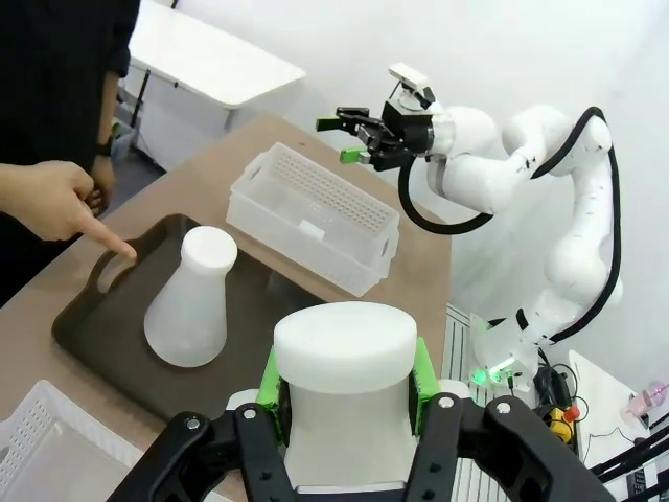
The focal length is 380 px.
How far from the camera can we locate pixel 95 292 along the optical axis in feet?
1.339

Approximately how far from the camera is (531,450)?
7.7cm

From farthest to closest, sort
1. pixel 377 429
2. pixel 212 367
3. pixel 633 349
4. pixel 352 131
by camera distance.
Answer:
1. pixel 633 349
2. pixel 352 131
3. pixel 212 367
4. pixel 377 429

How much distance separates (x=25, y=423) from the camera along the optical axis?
0.779 ft

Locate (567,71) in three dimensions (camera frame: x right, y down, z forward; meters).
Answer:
(0.886, -0.703, 1.127)

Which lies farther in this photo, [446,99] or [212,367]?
[446,99]

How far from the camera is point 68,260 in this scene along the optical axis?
426 mm

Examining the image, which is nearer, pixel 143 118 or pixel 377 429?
pixel 377 429

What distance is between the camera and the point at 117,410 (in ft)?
1.134

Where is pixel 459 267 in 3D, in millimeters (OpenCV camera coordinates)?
(615, 53, 1793)

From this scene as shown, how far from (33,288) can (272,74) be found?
1.074 meters

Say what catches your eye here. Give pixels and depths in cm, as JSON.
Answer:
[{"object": "tray", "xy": [85, 319], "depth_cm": 39.1}, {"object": "standing flask", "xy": [190, 303], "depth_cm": 35.7}]

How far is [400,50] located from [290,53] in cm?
45.9

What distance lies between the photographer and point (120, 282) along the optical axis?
449 millimetres

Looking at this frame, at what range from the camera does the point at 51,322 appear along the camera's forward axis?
1.192 feet

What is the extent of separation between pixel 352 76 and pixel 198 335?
131.4cm

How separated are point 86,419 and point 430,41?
1.494 metres

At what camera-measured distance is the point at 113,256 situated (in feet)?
1.434
